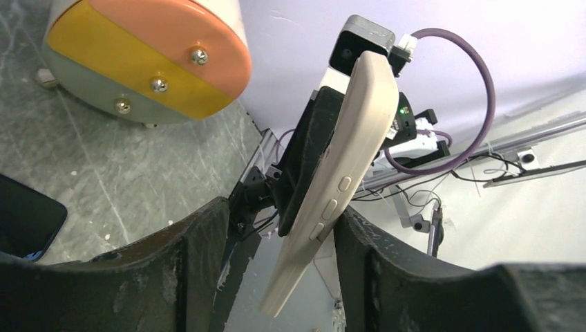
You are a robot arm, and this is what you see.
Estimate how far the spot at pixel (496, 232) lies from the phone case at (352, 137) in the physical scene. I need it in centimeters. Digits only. 141.6
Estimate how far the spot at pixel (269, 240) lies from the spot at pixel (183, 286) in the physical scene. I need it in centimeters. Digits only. 64.6
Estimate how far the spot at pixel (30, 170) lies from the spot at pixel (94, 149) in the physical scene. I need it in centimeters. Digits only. 8.5
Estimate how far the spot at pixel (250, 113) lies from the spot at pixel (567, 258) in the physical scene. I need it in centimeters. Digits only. 141.3
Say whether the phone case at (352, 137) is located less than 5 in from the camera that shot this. yes
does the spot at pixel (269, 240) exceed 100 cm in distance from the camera no
